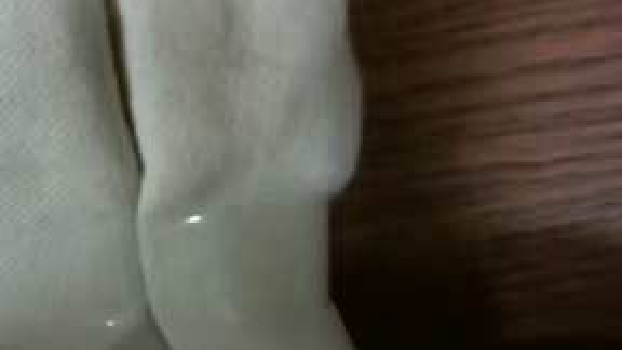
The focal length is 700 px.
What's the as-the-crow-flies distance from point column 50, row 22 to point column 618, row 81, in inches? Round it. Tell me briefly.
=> Estimated: 3 inches.
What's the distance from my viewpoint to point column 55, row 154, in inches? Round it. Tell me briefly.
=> About 4 inches.
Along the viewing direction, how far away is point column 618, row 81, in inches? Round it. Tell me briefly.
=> 4 inches.
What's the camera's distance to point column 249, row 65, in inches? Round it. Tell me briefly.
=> Point column 249, row 65 sits about 4 inches away.
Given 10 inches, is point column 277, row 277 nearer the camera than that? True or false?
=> True
